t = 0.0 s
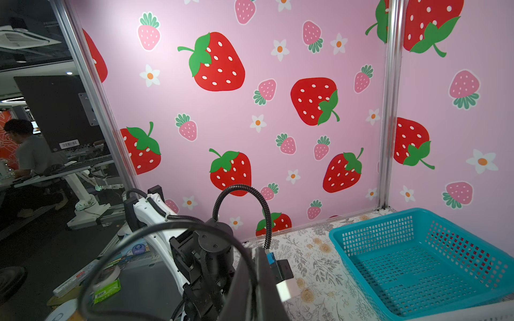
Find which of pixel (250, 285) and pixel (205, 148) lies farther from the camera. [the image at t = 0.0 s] pixel (205, 148)
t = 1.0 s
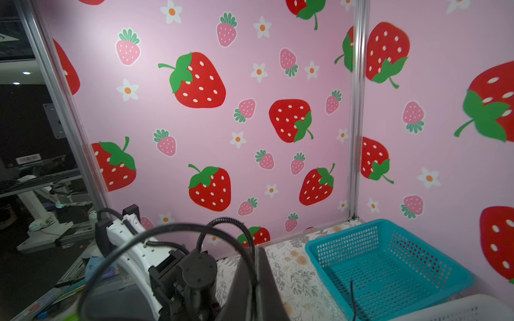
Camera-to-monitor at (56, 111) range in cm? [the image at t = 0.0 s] 60.9 centimetres
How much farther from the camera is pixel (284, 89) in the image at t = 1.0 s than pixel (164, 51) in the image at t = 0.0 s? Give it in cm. 11.6 centimetres
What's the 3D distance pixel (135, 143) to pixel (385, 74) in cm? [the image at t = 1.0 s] 91.2 centimetres
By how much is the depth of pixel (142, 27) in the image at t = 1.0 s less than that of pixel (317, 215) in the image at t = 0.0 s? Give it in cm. 27.6 centimetres
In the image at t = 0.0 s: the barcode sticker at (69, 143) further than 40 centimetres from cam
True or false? true
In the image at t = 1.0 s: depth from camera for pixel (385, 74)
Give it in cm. 64.7 centimetres
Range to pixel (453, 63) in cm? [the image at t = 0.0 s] 50.4 centimetres
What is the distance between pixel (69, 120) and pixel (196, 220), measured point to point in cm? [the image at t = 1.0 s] 51.3 centimetres
